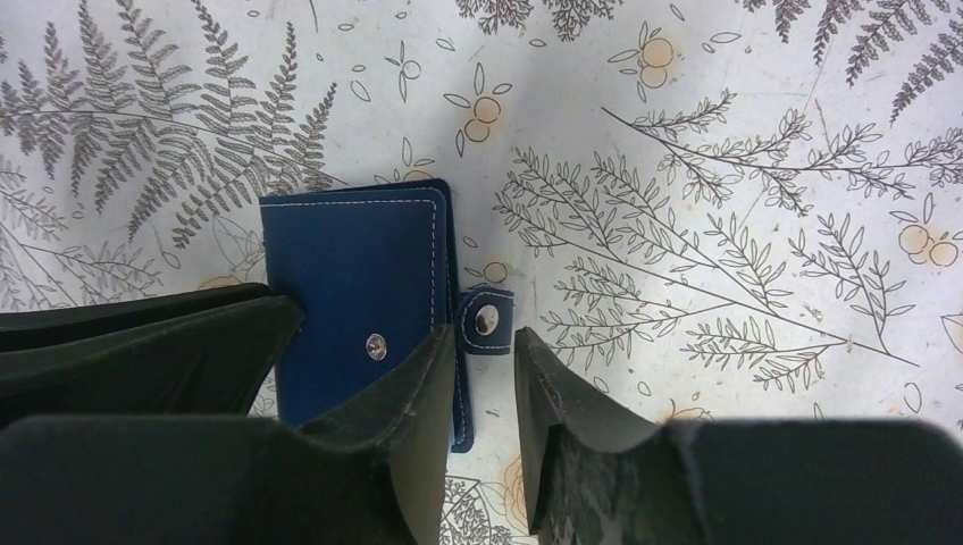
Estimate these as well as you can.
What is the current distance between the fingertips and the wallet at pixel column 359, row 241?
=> My estimate: 52 mm.
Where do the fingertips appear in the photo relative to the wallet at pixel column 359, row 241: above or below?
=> In the photo, the fingertips are below the wallet at pixel column 359, row 241.
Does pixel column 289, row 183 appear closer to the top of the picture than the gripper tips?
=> Yes.
